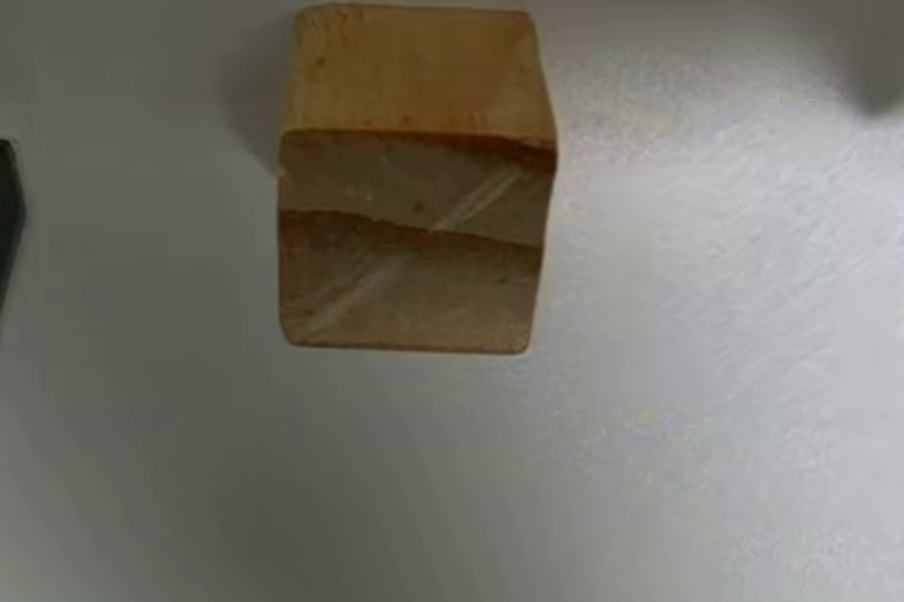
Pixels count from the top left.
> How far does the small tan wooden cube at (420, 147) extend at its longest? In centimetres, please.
3.3
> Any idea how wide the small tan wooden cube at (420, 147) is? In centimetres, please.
2.3
